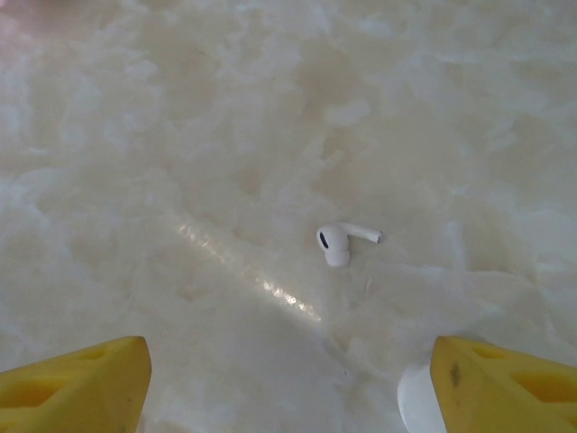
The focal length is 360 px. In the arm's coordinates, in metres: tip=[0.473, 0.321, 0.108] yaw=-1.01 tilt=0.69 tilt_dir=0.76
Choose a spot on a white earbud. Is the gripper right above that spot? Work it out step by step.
White earbud: at (335, 242)
Spot straight below the gripper: (317, 328)
Offset right in the picture ≈ 0.010 m
Offset up in the picture ≈ 0.043 m
Picture right, in the arm's axes = (cos(yaw), sin(yaw)) = (cos(-1.01), sin(-1.01)) = (0.532, -0.847)
Picture up, in the arm's axes = (-sin(yaw), cos(yaw)) = (0.847, 0.532)
Move = offset right × picture right + offset up × picture up = 0.010 × (0.532, -0.847) + 0.043 × (0.847, 0.532) = (0.042, 0.014) m
New position = tip + move = (0.473, 0.321) + (0.042, 0.014) = (0.515, 0.335) m
Length of the move = √(0.042² + 0.014²) = 0.044 m
Lined up (within 0.02 m)? 0.044 ≥ 0.02, so no
